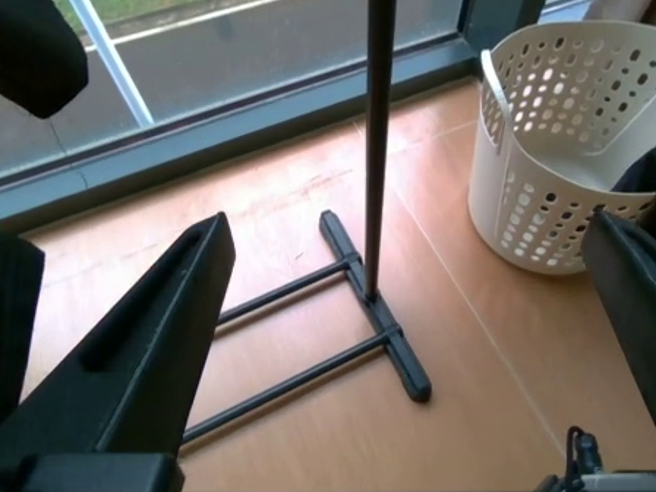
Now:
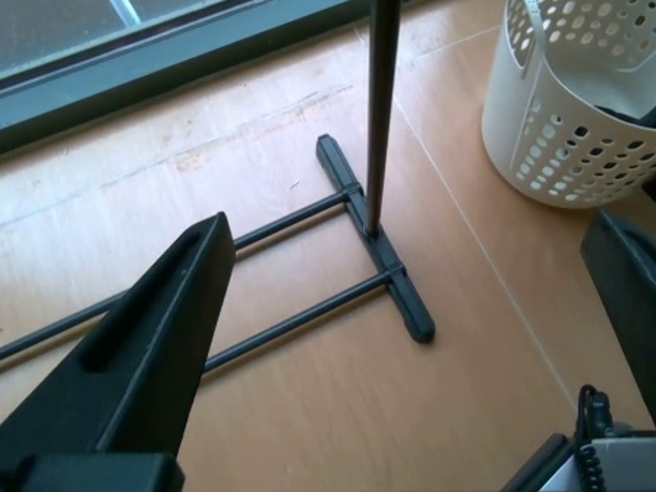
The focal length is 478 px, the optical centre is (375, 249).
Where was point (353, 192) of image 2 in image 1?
[353, 261]
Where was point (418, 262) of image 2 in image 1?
[413, 324]
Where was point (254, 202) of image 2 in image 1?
[262, 272]
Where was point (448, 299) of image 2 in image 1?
[443, 359]
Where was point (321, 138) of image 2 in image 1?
[324, 213]
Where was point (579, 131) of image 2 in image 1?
[549, 196]
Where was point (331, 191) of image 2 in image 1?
[333, 260]
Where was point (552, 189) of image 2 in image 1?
[534, 255]
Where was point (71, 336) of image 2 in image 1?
hidden
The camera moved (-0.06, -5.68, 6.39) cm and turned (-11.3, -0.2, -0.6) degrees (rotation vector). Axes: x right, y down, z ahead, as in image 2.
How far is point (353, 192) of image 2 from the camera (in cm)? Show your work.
Same point in image 1: (353, 261)
Lens distortion: small
With the camera's turn undone = (353, 261) rotated by (11.3, 0.2, 0.6) degrees = (355, 166)
Shift in y = 166 - 192 = -26 px
Pixels from centre = 166 - 249 = -83 px
Depth = (focal length * move down - pixels from centre * move ahead) / shift = (478 * (-5.68) - (-83) * 6.39) / (-26) = (-2715.04 - (-530.37)) / (-26) = -2184.67 / (-26) = 84.0 cm
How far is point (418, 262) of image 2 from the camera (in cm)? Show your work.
Same point in image 1: (413, 324)
Lens distortion: small
With the camera's turn undone = (413, 324) rotated by (11.3, 0.2, 0.6) degrees = (414, 230)
Shift in y = 230 - 262 = -32 px
Pixels from centre = 230 - 249 = -19 px
Depth = (focal length * move down - pixels from centre * move ahead) / shift = (478 * (-5.68) - (-19) * 6.39) / (-32) = (-2715.04 - (-121.41)) / (-32) = -2593.63 / (-32) = 81.1 cm
